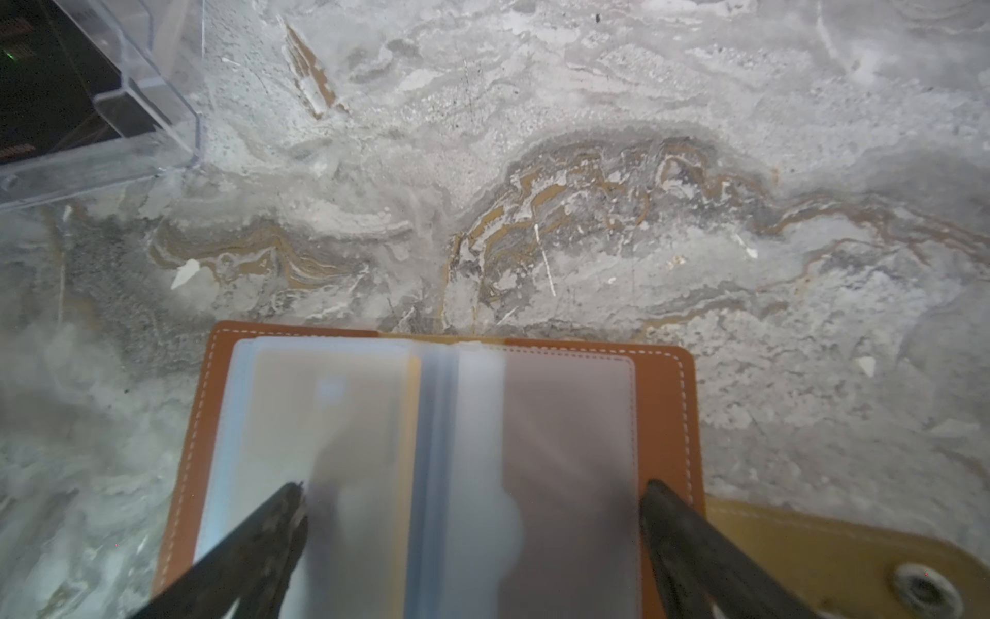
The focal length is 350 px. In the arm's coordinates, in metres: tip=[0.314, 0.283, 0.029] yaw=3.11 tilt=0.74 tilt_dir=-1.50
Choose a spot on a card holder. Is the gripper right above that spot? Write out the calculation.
Card holder: at (668, 408)
Spot straight below the gripper: (469, 495)
Gap right in the image ~ 0.061 m
Gap up in the image ~ 0.022 m
Image right, in the arm's axes = (cos(yaw), sin(yaw)) = (cos(3.11), sin(3.11)) = (-1.000, 0.032)
Image up, in the arm's axes = (-sin(yaw), cos(yaw)) = (-0.032, -1.000)
Move = gap right * image right + gap up * image up = 0.061 * (-1.000, 0.032) + 0.022 * (-0.032, -1.000) = (-0.062, -0.020) m
Goal = tip + move = (0.314, 0.283) + (-0.062, -0.020) = (0.252, 0.263) m
Distance to move = sqrt((-0.062)**2 + (-0.020)**2) = 0.065 m
Lined up (within 0.02 m)? 0.065 >= 0.02, so no
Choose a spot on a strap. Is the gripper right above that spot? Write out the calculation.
Strap: at (856, 556)
Spot straight below the gripper: (469, 495)
Gap right in the image ~ 0.110 m
Gap up in the image ~ -0.016 m
Image right, in the arm's axes = (cos(yaw), sin(yaw)) = (cos(3.11), sin(3.11)) = (-1.000, 0.032)
Image up, in the arm's axes = (-sin(yaw), cos(yaw)) = (-0.032, -1.000)
Move = gap right * image right + gap up * image up = 0.110 * (-1.000, 0.032) + (-0.016) * (-0.032, -1.000) = (-0.109, 0.020) m
Goal = tip + move = (0.314, 0.283) + (-0.109, 0.020) = (0.205, 0.303) m
Distance to move = sqrt((-0.109)**2 + 0.020**2) = 0.111 m
Lined up (within 0.02 m)? 0.111 >= 0.02, so no
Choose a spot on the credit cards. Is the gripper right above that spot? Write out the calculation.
Credit cards: at (290, 413)
Spot straight below the gripper: (469, 495)
Gap right in the image ~ -0.055 m
Gap up in the image ~ 0.021 m
Image right, in the arm's axes = (cos(yaw), sin(yaw)) = (cos(3.11), sin(3.11)) = (-1.000, 0.032)
Image up, in the arm's axes = (-sin(yaw), cos(yaw)) = (-0.032, -1.000)
Move = gap right * image right + gap up * image up = -0.055 * (-1.000, 0.032) + 0.021 * (-0.032, -1.000) = (0.054, -0.023) m
Goal = tip + move = (0.314, 0.283) + (0.054, -0.023) = (0.368, 0.260) m
Distance to move = sqrt(0.054**2 + (-0.023)**2) = 0.059 m
Lined up (within 0.02 m)? 0.059 >= 0.02, so no
